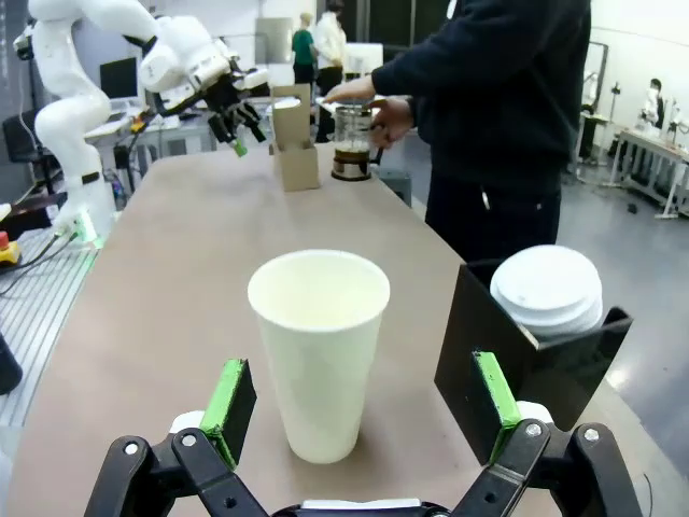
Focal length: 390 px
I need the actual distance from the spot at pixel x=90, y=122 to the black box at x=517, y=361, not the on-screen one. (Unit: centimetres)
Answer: 106.7 cm
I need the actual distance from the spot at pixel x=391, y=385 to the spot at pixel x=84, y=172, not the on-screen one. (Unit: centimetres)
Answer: 93.0 cm
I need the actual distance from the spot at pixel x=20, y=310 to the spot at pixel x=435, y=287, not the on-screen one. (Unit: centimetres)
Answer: 87.8 cm
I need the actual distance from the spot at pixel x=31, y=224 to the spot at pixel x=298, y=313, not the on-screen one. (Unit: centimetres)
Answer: 234.2 cm
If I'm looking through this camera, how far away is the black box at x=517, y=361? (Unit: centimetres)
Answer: 24.3 cm, roughly.
